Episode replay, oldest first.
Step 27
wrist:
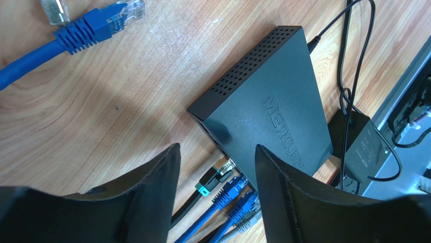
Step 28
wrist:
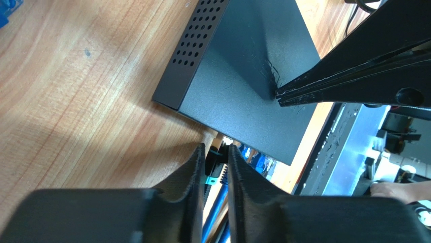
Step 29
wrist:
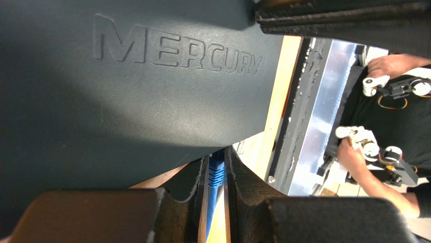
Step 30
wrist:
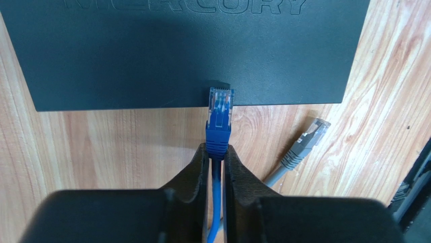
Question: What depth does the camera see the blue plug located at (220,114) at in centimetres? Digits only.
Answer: 10.7

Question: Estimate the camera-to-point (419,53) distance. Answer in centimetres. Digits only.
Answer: 14.3

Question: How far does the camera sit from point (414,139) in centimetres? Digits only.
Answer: 17.6

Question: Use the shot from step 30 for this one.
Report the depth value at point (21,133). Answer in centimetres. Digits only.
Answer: 13.1

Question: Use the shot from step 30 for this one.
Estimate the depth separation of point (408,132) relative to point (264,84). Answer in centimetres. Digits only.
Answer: 6.0

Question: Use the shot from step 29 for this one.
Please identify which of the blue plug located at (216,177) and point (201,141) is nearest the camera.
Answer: point (201,141)

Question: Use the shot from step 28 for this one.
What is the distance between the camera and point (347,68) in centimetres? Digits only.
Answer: 10.3

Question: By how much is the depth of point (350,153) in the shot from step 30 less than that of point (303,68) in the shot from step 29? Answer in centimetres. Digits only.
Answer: 13.0

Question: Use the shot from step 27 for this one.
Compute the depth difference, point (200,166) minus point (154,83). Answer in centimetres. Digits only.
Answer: 4.5

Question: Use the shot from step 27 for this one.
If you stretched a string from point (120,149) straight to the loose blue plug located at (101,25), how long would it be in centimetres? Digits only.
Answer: 7.4

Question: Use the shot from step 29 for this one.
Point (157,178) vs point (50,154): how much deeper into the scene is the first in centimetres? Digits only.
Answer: 3.4

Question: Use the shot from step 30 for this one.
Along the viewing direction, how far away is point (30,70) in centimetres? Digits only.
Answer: 9.5

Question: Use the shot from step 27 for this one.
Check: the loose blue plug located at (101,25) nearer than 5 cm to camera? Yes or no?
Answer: No.

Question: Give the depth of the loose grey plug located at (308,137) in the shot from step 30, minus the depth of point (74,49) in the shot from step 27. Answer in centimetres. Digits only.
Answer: 4.8

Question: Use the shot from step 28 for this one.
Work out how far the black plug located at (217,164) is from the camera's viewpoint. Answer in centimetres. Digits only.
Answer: 14.5

